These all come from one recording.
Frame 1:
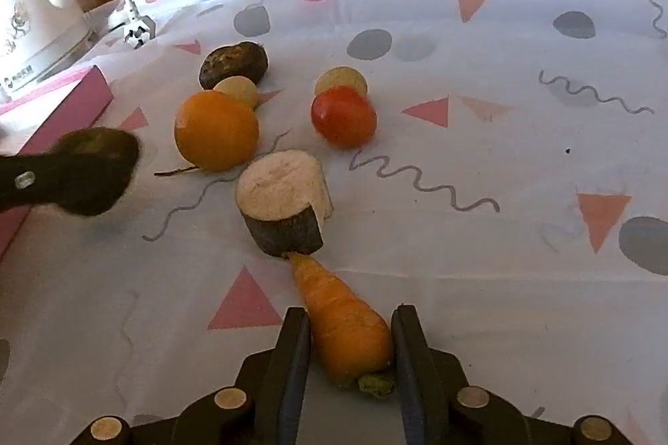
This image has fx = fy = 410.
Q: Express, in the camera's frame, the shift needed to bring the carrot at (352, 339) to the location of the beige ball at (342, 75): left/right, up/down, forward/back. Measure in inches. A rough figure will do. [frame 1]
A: 0 inches to the left / 4 inches up / 4 inches forward
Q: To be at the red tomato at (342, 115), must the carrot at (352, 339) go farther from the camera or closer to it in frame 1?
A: farther
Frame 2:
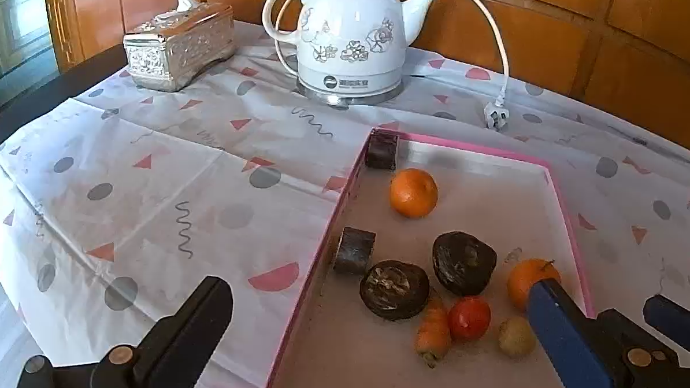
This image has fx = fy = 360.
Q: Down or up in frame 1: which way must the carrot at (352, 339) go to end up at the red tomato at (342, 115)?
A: up
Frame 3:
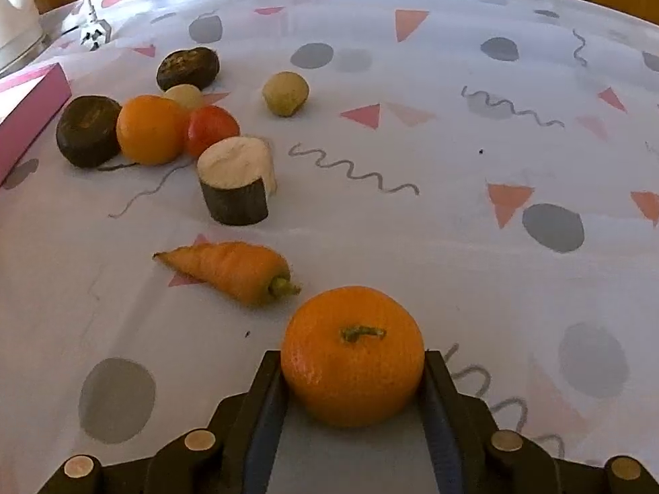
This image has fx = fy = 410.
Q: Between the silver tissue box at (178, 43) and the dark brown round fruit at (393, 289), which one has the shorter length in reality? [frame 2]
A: the dark brown round fruit
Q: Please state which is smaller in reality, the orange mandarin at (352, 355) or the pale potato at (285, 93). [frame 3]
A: the pale potato
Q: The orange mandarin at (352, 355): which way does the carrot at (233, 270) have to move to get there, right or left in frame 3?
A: right
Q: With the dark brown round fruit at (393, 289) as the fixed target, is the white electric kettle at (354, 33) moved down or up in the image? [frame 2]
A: down
